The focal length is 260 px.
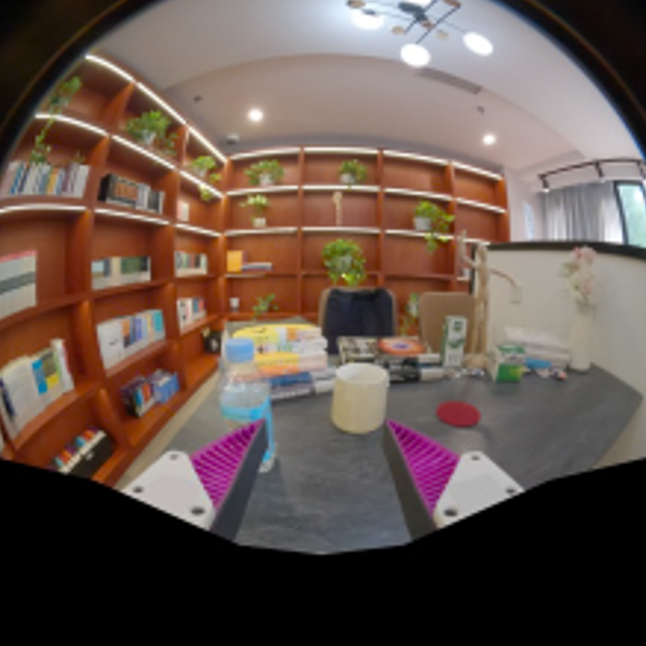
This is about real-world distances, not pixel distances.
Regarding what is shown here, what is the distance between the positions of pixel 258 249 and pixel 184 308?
1017 millimetres

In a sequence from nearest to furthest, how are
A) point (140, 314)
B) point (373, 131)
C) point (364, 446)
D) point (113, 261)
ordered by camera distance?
point (364, 446) < point (113, 261) < point (140, 314) < point (373, 131)

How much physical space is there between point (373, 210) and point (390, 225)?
0.786 ft

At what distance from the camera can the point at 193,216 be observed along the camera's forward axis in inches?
86.07

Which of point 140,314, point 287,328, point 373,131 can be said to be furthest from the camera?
point 373,131

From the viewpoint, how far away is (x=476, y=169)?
2133 millimetres

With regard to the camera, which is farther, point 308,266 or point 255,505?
point 308,266

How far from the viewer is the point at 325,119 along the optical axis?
6.062 feet

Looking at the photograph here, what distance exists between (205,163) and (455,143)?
2.515 m

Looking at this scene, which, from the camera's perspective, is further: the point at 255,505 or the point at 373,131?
the point at 373,131

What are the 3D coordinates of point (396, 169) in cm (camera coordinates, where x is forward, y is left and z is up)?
(235.3, -80.0, 166.0)

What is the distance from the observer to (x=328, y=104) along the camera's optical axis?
1606 mm

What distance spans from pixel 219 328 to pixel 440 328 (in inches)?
93.45

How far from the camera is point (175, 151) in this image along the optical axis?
4.570 ft

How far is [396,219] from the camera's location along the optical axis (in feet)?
8.092

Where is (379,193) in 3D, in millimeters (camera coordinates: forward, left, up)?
(2308, -561, 1298)

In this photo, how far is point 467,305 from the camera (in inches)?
47.16

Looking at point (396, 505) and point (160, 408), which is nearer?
point (396, 505)

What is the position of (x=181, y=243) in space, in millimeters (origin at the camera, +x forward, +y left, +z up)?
(2051, 1315, 736)

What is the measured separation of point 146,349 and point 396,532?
1.768m

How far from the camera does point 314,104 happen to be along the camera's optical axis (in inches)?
63.28

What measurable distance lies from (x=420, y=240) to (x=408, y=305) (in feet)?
2.343

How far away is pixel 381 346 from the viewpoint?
645 mm
